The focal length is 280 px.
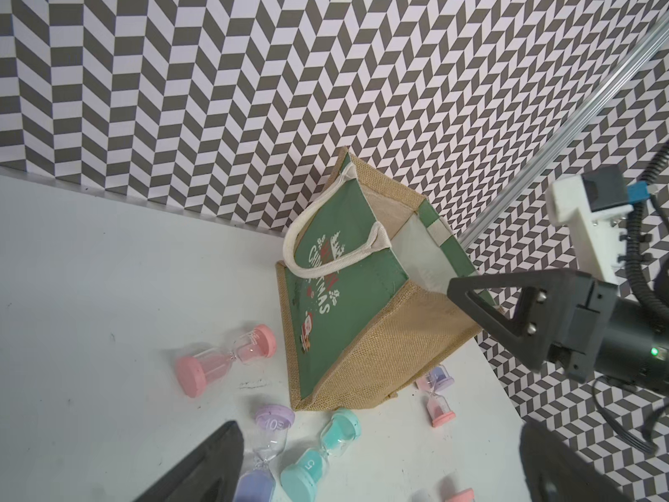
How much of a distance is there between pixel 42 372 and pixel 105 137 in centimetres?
27.8

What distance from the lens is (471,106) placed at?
54.4cm

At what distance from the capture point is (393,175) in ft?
1.963

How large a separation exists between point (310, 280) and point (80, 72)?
1.149ft

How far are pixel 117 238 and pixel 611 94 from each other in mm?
979

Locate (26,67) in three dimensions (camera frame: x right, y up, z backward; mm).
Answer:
(-335, 188, -344)

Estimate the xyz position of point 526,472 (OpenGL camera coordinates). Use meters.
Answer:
(0.059, -0.063, -0.078)

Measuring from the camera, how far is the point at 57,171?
0.416m

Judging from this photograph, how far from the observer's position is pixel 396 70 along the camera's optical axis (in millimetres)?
455

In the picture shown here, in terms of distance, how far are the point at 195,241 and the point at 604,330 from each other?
19.03 inches

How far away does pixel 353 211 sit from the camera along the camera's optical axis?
0.338 m

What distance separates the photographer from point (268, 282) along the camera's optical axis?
0.482m

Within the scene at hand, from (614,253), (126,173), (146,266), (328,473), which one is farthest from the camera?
(126,173)

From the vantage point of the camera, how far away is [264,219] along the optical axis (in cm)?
56.9

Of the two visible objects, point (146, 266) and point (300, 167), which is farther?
point (300, 167)

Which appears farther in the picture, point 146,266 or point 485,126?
point 485,126

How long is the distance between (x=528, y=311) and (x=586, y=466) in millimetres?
145

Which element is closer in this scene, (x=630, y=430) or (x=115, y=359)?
(x=115, y=359)

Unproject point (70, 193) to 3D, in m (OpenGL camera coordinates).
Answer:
(-0.343, 0.070, -0.400)

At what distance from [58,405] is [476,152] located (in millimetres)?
764

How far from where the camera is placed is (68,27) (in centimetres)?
33.3

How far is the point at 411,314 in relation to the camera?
0.275 meters

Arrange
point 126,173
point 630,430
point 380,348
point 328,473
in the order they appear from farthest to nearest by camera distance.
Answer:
point 630,430, point 126,173, point 328,473, point 380,348
